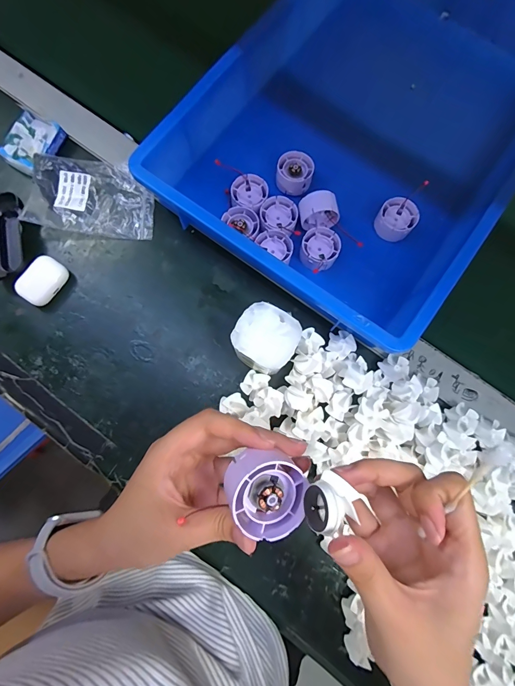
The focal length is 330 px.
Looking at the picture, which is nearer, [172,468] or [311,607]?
[172,468]

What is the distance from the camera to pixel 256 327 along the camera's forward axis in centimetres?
34.6

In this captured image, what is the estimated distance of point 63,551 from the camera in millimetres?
238

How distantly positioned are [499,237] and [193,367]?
0.557 metres

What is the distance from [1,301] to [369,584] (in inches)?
19.17

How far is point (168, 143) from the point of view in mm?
392

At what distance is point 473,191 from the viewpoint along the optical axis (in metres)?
0.456

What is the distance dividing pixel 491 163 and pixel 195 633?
2.329 feet

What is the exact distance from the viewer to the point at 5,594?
1.029 feet

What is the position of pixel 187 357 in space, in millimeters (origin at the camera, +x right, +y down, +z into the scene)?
(-85, 17, 406)

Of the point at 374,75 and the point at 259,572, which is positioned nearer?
the point at 259,572

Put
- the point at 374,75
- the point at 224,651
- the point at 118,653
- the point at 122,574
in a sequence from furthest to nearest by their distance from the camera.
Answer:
the point at 374,75 > the point at 122,574 > the point at 224,651 > the point at 118,653

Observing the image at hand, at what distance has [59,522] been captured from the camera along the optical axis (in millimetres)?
264

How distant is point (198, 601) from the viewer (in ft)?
1.332

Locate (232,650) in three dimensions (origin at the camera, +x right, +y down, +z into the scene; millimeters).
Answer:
(-29, 354, 384)

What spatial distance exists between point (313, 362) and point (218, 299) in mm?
143

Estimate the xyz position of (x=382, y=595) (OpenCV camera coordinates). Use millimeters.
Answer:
(63, 127, 168)

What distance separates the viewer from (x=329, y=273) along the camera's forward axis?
41.9 centimetres

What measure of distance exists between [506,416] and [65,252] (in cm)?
57.6

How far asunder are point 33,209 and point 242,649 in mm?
596

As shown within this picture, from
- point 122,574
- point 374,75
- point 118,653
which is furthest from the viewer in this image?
point 374,75

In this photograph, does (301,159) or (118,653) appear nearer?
(118,653)

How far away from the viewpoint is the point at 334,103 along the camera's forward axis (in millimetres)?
502
